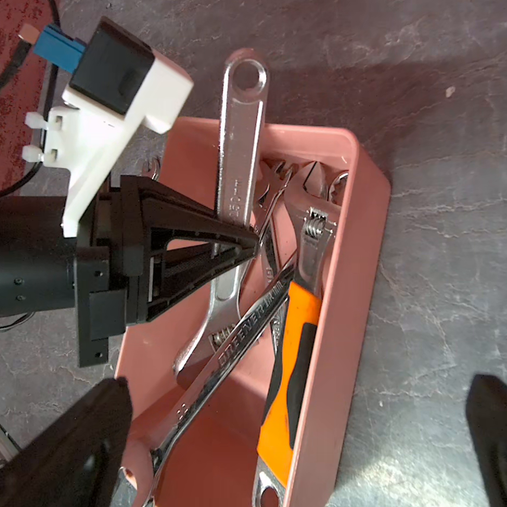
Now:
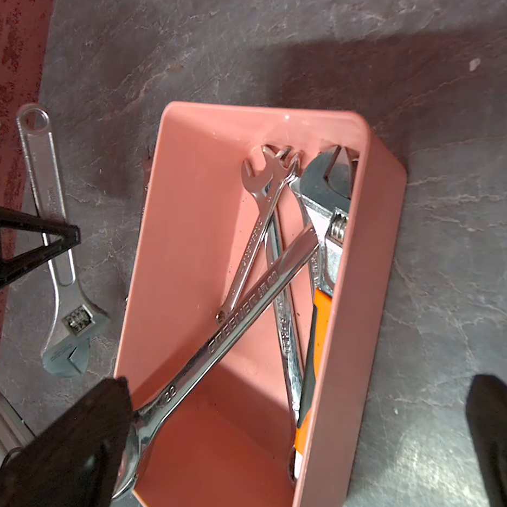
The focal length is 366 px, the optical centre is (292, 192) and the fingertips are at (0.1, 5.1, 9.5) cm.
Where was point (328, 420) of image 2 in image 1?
[317, 415]
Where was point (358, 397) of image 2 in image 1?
[346, 392]
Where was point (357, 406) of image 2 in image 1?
[345, 401]
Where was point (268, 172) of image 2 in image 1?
[264, 184]
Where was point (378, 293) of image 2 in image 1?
[365, 294]
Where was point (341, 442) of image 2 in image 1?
[330, 435]
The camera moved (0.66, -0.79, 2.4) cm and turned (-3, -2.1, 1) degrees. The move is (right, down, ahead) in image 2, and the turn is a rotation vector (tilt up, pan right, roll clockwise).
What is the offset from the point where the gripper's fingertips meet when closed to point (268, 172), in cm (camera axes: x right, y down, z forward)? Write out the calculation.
Same point in image 1: (264, 184)
Lens distortion: small
With the camera's turn undone = (264, 184) rotated by (3, 2.1, -1) degrees = (277, 165)
Parallax in x = 277 - 268 = 9 px, too small to triangulate
Depth by eye ≈ 29.7 cm
Right of the camera = (x - centre x) · depth / focal length = (268 - 292) · 29.7 / 366 = -1.9 cm
Down from the camera = (y - centre y) · depth / focal length = (172 - 192) · 29.7 / 366 = -1.6 cm
Offset = (right, down, depth) - fingertips = (-1.9, -1.6, 29.7) - (0.1, 5.1, 9.5) = (-2.0, -6.7, 20.2) cm
If I closed now, would that point be between the fingertips? no
